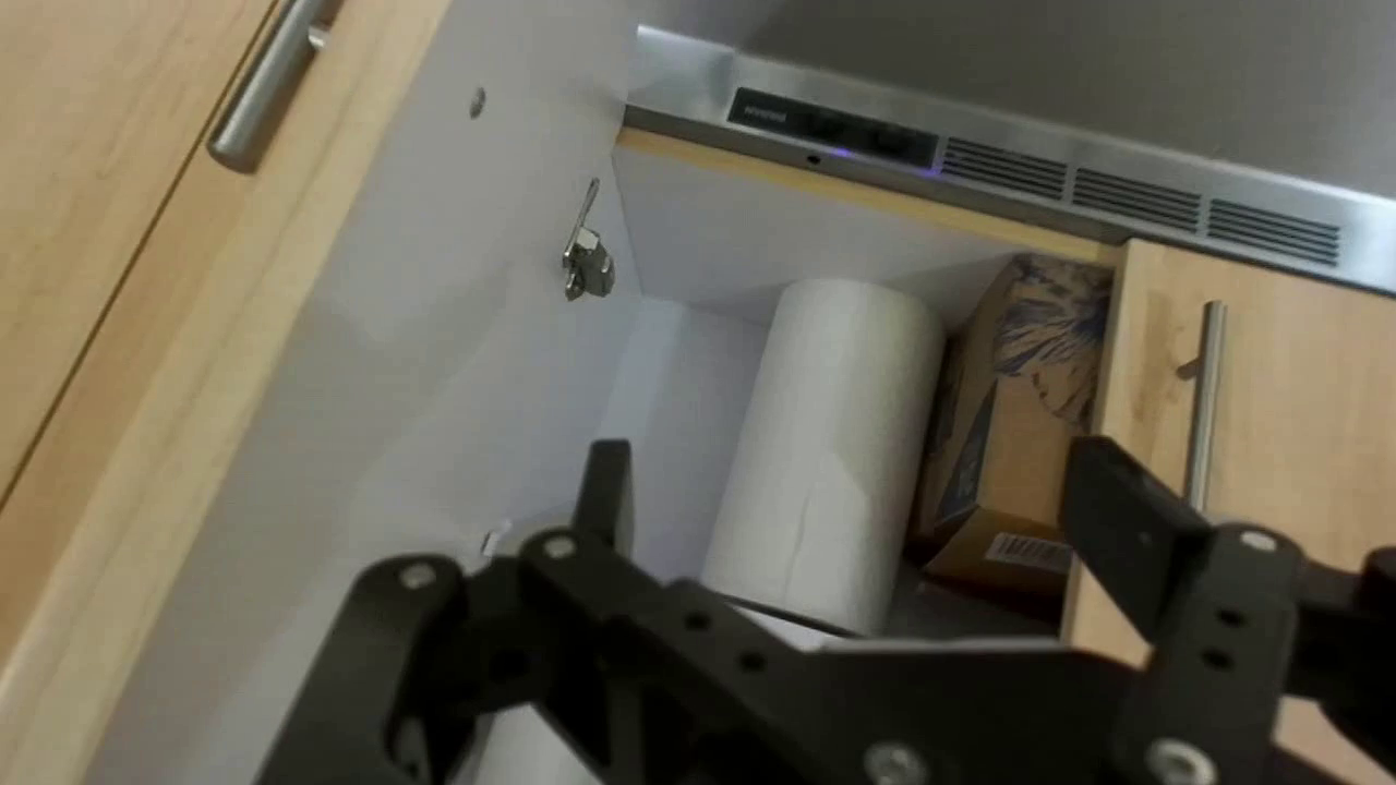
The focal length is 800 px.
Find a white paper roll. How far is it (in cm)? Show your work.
Pixel: (816, 499)
Opposite edges: (789, 611), (879, 286)
Size in pixels = sqrt((879 - 789)**2 + (611 - 286)**2) = 337 px
Actual size ~ 27.8 cm
Depth = focal length * actual size / size in pixels = 800 * 27.8 / 337 = 66.0 cm
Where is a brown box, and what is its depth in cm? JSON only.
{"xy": [1020, 372], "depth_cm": 55.0}
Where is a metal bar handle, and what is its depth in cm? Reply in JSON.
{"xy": [1214, 312], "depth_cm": 50.9}
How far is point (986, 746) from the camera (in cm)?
8.1
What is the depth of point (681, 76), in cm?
57.7
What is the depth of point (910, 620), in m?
0.700
